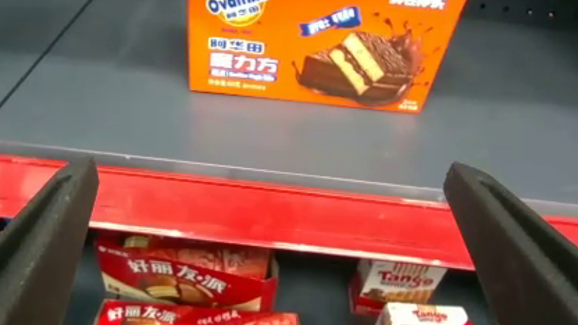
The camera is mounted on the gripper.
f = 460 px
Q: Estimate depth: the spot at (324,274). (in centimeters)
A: approx. 70.5 cm
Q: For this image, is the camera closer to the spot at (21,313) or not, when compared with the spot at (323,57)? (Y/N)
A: Y
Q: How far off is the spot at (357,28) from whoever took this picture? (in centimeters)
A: approx. 31.5 cm
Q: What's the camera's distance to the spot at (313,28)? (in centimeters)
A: approx. 31.5 cm
